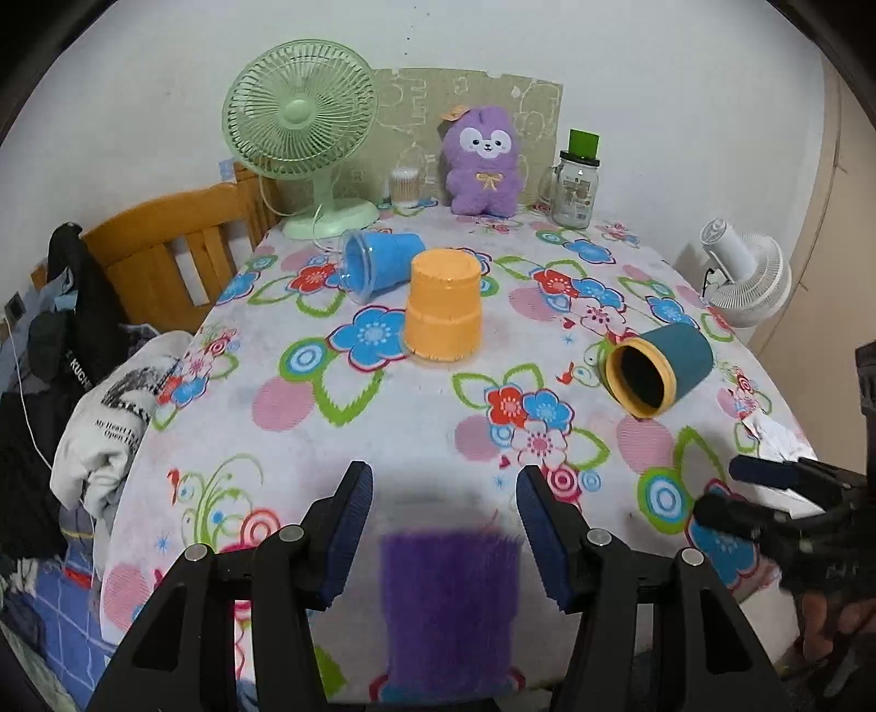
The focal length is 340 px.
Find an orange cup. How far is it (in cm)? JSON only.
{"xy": [443, 312], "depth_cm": 24.4}
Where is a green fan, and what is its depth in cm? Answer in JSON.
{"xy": [301, 120], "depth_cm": 30.2}
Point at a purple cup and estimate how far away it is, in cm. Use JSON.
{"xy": [449, 608], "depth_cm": 15.2}
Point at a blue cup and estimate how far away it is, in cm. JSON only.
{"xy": [378, 263], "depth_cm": 31.0}
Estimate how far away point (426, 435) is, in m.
0.232
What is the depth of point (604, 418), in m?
0.243
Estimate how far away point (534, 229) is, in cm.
50.8
